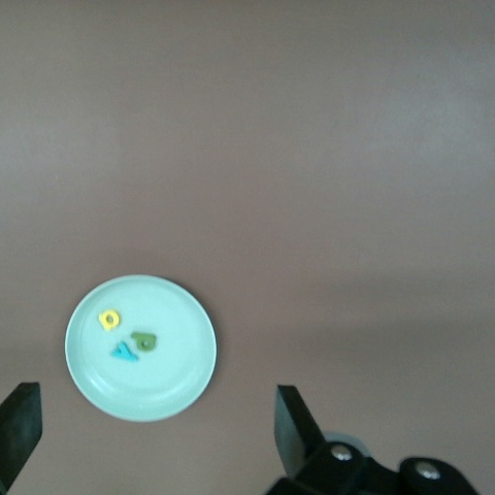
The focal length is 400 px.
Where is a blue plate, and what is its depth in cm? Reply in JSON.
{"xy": [142, 370], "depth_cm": 54.3}
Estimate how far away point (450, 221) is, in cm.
50.4
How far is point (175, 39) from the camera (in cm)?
49.1
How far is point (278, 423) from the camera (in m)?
0.142
